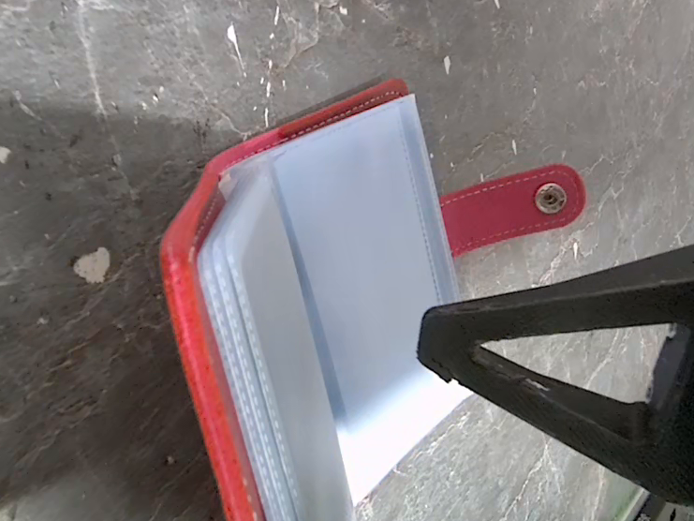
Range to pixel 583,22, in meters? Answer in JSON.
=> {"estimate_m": 0.341}
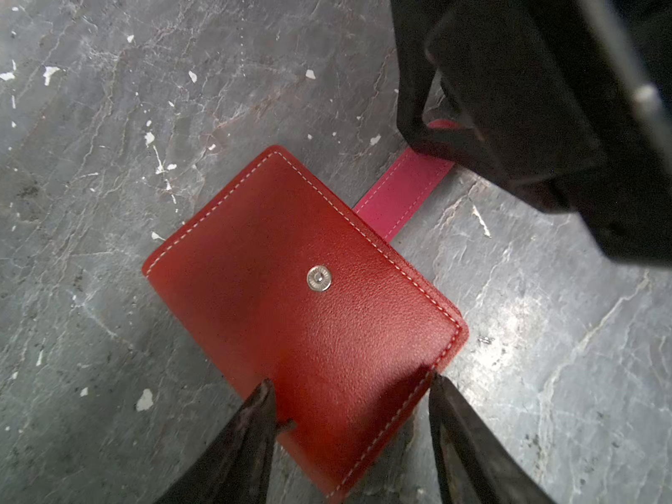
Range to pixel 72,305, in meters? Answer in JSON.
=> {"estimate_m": 0.134}
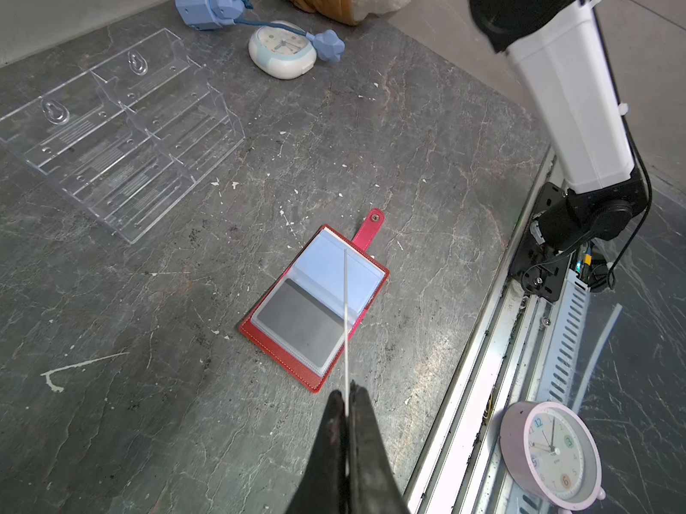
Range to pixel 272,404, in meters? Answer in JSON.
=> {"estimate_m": 0.295}
